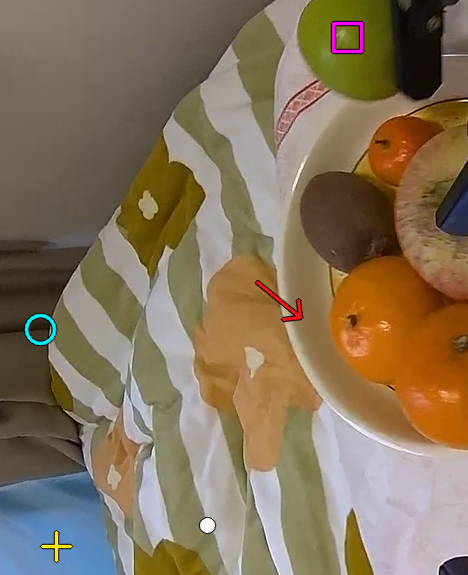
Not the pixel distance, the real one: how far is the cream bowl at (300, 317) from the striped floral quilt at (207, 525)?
~0.531 meters
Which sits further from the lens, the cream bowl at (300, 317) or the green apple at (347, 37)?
My answer is the cream bowl.
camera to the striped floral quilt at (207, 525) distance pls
It's about 0.705 meters away.
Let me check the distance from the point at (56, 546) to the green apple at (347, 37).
My estimate is 1.391 meters.
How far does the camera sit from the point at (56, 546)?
The depth is 1.211 meters.
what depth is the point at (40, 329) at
Depth: 1.314 meters.
